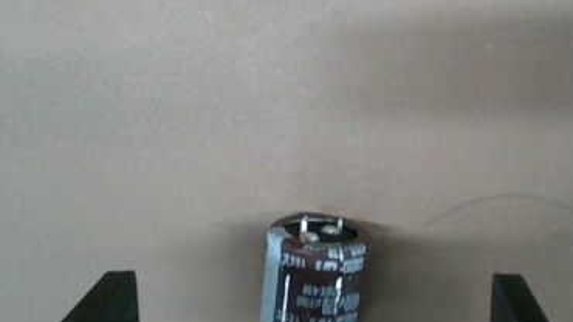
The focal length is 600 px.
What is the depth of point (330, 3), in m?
0.183
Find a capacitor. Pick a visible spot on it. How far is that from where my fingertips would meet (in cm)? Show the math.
Where the fingertips would meet: pixel (314, 306), depth ~ 16.4 cm
Capacitor: pixel (312, 321), depth ~ 16.2 cm
Ahead = object depth - fingertip depth = 16.2 - 16.4 = -0.2 cm
Right of the fingertips ~ 0.0 cm
Down from the fingertips ~ 0.3 cm
Straight-line distance = sqrt(ahead**2 + right**2 + down**2) = sqrt((-0.2)**2 + 0.0**2 + 0.3**2) = 0.4 cm
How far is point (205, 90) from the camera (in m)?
0.190
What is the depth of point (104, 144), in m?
0.196
